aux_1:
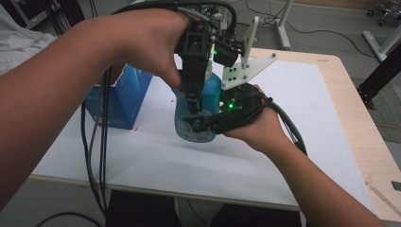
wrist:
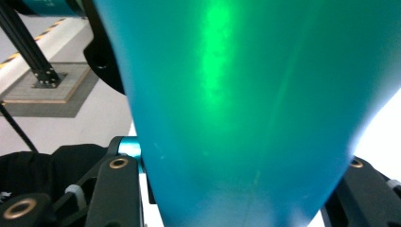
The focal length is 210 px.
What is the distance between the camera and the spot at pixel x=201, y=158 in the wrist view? 5.3cm
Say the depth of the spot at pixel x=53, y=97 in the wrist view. 130.0cm
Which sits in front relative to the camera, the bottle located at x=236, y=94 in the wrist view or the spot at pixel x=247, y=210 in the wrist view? the bottle located at x=236, y=94 in the wrist view
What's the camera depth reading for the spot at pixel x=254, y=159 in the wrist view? 5.1cm
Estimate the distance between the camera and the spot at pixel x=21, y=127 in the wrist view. 117.8cm
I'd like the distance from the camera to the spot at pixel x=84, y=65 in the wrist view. 155.8cm
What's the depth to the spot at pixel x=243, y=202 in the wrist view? 6.1cm
